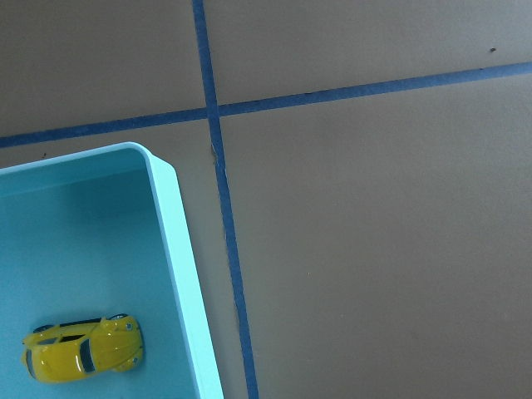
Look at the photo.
What's your best estimate of how long the car is, in centimeters? Tell me briefly.
=> around 11 centimetres
Can I get the width of the car, in centimeters? Answer in a sentence.
=> I'd put it at 5 centimetres.
